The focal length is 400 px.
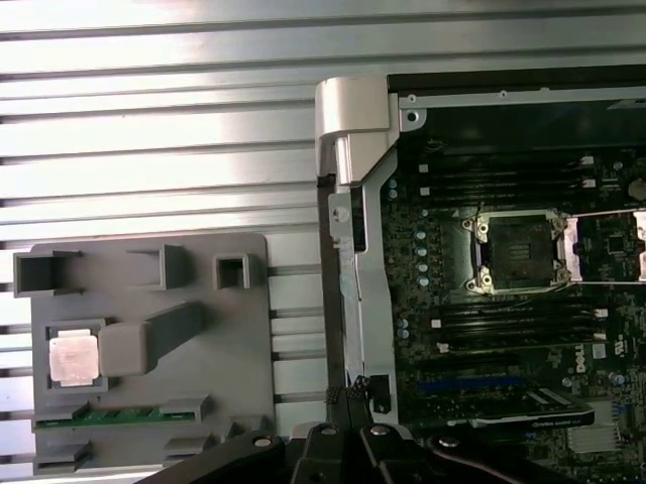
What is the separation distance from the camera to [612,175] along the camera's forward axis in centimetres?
36.6

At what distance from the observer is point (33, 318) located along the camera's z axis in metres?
0.364

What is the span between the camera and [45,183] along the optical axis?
37.6 centimetres

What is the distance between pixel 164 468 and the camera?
0.359m

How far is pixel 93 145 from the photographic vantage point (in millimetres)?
377

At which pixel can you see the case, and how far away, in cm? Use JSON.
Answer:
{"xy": [517, 253], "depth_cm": 36.0}

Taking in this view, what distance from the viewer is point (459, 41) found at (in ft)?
1.250

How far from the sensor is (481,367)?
356mm

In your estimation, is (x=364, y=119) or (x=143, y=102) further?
(x=143, y=102)

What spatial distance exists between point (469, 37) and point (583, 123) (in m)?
0.159

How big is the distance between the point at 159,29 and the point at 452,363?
1.364 feet

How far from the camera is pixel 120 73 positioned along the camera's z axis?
37.9cm

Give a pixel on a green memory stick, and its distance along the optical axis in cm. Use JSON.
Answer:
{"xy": [122, 415], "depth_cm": 34.8}

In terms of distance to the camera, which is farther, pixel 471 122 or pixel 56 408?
pixel 56 408

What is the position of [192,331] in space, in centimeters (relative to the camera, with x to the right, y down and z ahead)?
(-11.3, 7.3, 34.8)

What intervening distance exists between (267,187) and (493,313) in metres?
0.236

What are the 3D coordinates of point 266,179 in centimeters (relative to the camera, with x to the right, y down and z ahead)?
(-5.2, -6.4, 37.8)

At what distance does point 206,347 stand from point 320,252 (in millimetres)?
137

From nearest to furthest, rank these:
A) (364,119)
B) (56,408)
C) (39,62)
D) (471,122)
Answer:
(364,119), (471,122), (56,408), (39,62)
